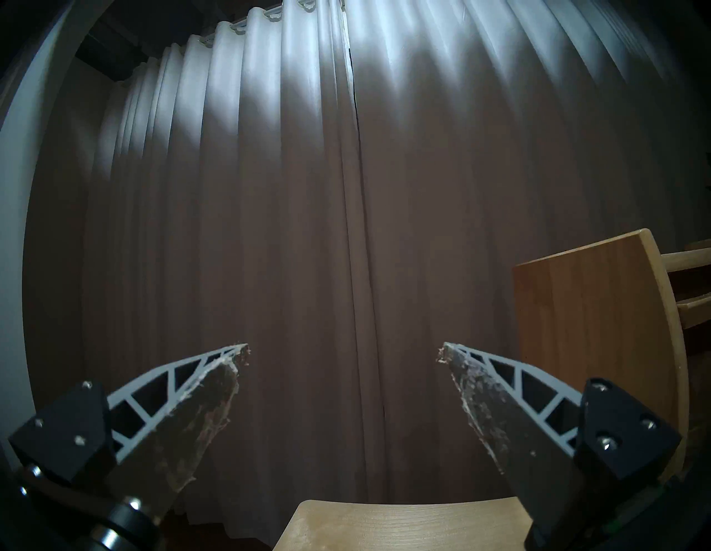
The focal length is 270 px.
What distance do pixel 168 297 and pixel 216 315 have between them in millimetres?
323

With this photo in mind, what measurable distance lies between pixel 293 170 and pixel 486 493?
1.488 metres

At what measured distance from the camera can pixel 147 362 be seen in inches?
51.00

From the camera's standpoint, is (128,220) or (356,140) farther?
(128,220)

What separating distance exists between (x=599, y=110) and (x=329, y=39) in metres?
1.316

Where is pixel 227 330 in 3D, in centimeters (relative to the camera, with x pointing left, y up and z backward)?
(55.1, -24.9, -117.0)

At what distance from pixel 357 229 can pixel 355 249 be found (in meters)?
0.080

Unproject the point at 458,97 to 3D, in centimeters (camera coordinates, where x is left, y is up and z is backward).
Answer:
(-45.4, 75.2, -106.0)

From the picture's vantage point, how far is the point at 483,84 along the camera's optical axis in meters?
1.039

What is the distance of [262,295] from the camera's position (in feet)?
3.756

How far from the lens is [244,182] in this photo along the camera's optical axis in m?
1.219

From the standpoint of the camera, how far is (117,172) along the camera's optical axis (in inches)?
62.85

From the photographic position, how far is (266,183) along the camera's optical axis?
4.013 feet

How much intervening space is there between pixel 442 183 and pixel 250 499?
1.583 m

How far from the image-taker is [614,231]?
85.6cm

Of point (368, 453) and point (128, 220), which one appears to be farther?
point (128, 220)

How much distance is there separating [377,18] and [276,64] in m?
0.592

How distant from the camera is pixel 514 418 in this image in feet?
0.219

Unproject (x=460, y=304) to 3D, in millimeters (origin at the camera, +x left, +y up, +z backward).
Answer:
(-394, -109, -960)

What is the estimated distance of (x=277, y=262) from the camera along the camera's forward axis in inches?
45.83

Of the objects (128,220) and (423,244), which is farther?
(128,220)
